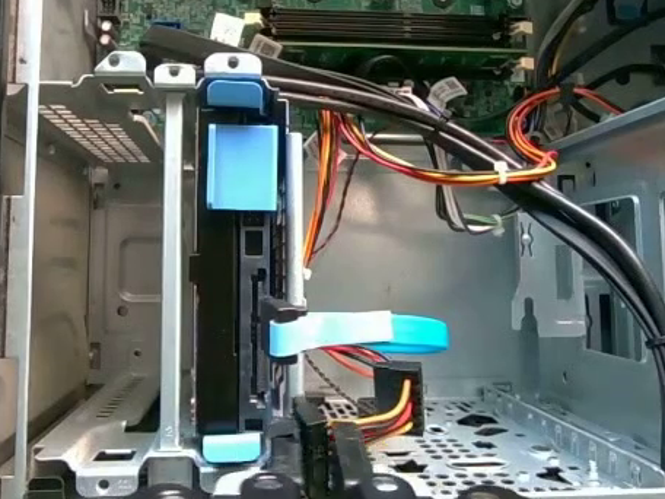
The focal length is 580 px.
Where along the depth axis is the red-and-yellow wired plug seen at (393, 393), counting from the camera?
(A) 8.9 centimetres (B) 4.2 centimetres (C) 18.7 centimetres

C

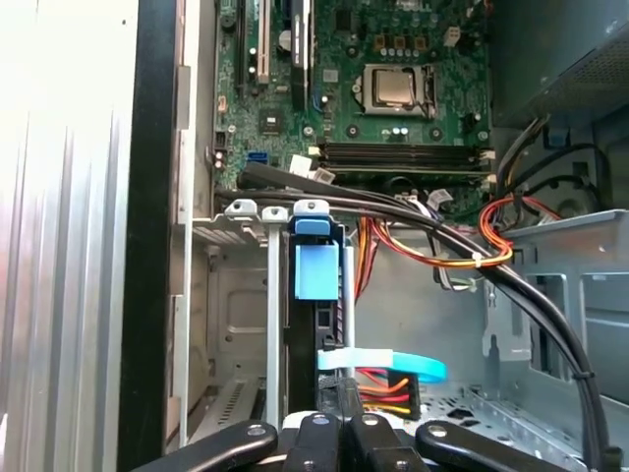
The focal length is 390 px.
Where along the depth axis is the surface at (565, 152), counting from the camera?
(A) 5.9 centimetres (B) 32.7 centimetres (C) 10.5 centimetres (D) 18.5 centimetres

B

